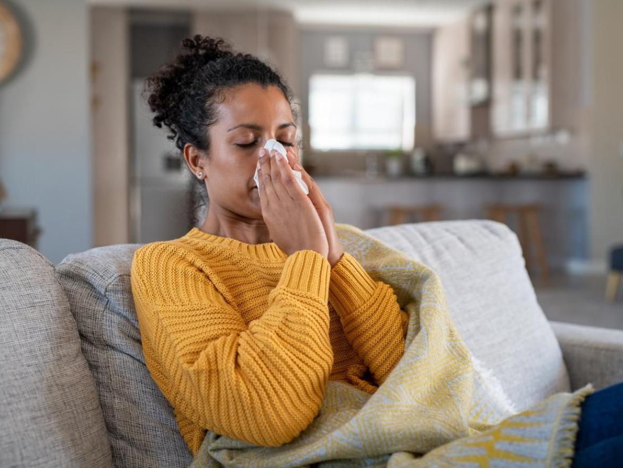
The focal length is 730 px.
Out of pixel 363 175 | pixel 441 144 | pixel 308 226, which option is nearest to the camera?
pixel 308 226

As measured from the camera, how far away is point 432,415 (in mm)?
1038

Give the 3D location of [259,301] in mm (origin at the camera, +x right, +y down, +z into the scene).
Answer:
(-88, 114, 1223)

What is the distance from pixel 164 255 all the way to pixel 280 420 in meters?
0.33

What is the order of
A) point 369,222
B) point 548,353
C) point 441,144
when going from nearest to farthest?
1. point 548,353
2. point 369,222
3. point 441,144

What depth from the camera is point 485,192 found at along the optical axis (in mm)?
6929

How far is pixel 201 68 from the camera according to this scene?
141 centimetres

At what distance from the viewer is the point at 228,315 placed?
112 centimetres

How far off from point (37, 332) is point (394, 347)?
1.83 feet

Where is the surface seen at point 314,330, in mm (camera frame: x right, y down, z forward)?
(5, 140, 1054)

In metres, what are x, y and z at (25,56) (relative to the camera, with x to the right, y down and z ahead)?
(-2.04, -1.26, 5.16)

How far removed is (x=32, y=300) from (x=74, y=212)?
4.47m

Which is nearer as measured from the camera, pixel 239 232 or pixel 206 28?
pixel 239 232

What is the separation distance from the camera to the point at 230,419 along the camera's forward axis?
1.01 meters

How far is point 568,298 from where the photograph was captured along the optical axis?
5.39 m

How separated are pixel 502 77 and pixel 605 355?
6211 mm

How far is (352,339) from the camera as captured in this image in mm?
1216

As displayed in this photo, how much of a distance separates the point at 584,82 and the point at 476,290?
18.7 ft

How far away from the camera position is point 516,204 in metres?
6.92

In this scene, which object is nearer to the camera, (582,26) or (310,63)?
(582,26)

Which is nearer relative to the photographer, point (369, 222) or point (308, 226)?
point (308, 226)

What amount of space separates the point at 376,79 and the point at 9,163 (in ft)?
17.7

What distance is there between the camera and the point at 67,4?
5.23 meters
